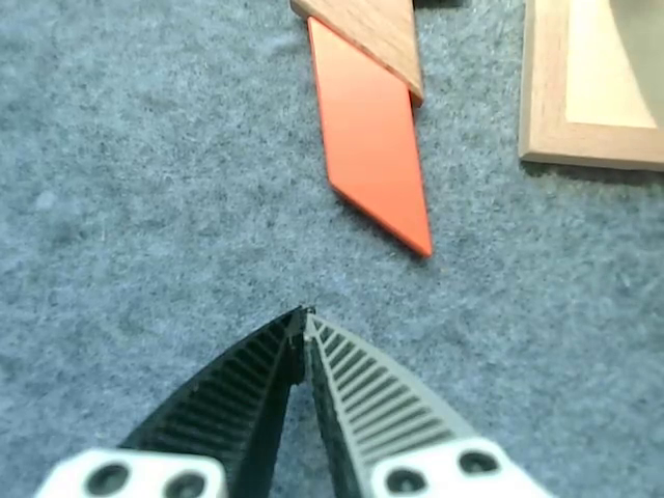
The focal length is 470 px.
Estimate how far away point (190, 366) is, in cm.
13.4
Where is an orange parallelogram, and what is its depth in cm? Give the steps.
Location: (369, 139)
Edge pixels: (324, 143), (414, 130)
Size in pixels = √((414 - 324)² + (143 - 130)²) = 91 px
True size ≈ 2.5 cm
Depth = focal length × true size / size in pixels = 470 × 2.5 / 91 = 12.9 cm
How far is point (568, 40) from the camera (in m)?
0.14
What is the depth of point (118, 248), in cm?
13.6
